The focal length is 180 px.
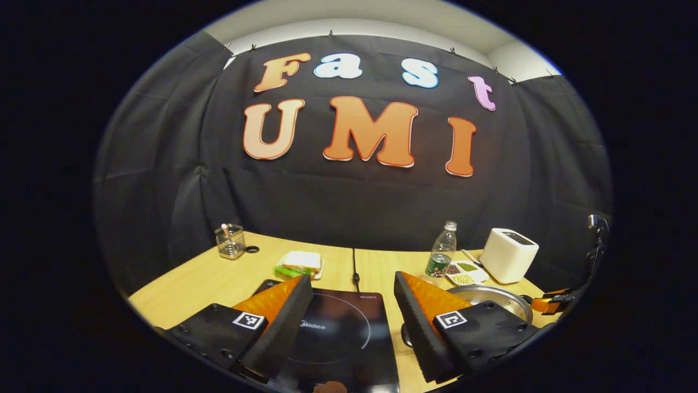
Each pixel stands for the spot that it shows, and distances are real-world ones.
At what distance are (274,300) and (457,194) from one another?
0.808 metres

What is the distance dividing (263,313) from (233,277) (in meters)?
0.426

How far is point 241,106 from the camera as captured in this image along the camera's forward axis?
25.94 inches

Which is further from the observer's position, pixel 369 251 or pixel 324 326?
pixel 369 251

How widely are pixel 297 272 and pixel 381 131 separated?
634mm

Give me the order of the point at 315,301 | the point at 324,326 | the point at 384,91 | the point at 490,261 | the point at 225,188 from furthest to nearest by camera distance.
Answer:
the point at 225,188 > the point at 384,91 > the point at 490,261 > the point at 315,301 > the point at 324,326

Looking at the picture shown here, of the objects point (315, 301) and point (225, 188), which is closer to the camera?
point (315, 301)

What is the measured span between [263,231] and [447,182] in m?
0.902

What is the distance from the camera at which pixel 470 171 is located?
653 millimetres

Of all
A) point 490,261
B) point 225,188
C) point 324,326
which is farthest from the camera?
point 225,188

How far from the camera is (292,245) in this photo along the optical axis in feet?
2.029

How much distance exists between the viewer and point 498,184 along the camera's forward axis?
0.641 metres

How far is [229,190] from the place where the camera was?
2.588 feet

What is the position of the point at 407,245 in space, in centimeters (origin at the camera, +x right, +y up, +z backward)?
(26.6, -24.0, -73.6)

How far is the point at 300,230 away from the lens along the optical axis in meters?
0.752

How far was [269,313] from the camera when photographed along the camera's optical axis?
75mm

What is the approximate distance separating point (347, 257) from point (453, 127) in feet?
2.512

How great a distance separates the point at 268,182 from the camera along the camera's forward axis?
2.367 ft

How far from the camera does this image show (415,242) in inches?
28.78

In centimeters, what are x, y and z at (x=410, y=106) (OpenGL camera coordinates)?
(26.2, 44.5, -61.0)

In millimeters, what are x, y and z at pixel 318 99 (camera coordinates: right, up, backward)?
(-133, 491, -631)

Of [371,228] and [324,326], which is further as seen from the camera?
[371,228]

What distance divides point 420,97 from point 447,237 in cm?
66.6
